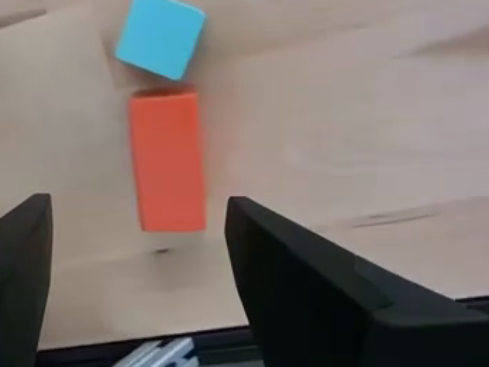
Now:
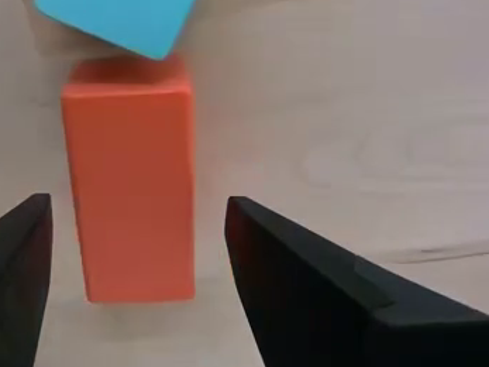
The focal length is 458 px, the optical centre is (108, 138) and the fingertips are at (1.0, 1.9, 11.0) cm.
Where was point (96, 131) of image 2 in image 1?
[145, 122]
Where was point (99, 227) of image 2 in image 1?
[148, 182]
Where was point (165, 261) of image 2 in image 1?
[187, 205]
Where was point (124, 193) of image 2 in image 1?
[161, 160]
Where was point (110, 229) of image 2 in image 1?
[154, 183]
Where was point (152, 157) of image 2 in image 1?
[177, 137]
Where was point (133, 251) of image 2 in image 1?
[168, 198]
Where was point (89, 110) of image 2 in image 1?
[141, 110]
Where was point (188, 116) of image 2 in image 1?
[195, 112]
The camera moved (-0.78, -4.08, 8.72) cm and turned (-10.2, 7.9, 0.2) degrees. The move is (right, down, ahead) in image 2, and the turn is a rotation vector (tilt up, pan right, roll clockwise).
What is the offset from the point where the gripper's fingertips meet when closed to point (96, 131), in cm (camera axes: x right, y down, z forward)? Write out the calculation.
In image 1: (145, 122)
Lens distortion: small
Corrected for the turn = (145, 122) rotated by (10.2, -7.9, -0.2) degrees = (81, 39)
Parallax in y = 39 - 131 = -92 px
Pixels from centre = 39 - 138 = -99 px
Depth = (focal length · move down - pixels from centre · move ahead) / parallax = (458 · (-4.08) - (-99) · 8.72) / (-92) = (-1868.64 - (-863.28)) / (-92) = -1005.36 / (-92) = 10.9 cm
Right of the camera = (x - centre x) · depth / focal length = (96 - 108) · 10.9 / 458 = -0.3 cm
Down from the camera = (y - centre y) · depth / focal length = (131 - 138) · 10.9 / 458 = -0.2 cm
Offset = (right, down, depth) - fingertips = (-0.3, -0.2, 10.9) - (1.0, 1.9, 11.0) = (-1.3, -2.1, -0.1) cm
Would the fingertips close on that exact spot? no
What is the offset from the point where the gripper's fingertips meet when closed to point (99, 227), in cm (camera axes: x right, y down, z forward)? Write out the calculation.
In image 1: (148, 182)
Lens distortion: small
Corrected for the turn = (148, 182) rotated by (10.2, -7.9, -0.2) degrees = (85, 100)
Parallax in y = 100 - 227 = -127 px
Pixels from centre = 100 - 138 = -38 px
Depth = (focal length · move down - pixels from centre · move ahead) / parallax = (458 · (-4.08) - (-38) · 8.72) / (-127) = (-1868.64 - (-331.36)) / (-127) = -1537.28 / (-127) = 12.1 cm
Right of the camera = (x - centre x) · depth / focal length = (99 - 108) · 12.1 / 458 = -0.2 cm
Down from the camera = (y - centre y) · depth / focal length = (227 - 138) · 12.1 / 458 = 2.4 cm
Offset = (right, down, depth) - fingertips = (-0.2, 2.4, 12.1) - (1.0, 1.9, 11.0) = (-1.2, 0.5, 1.1) cm
Would the fingertips close on that exact spot? maybe
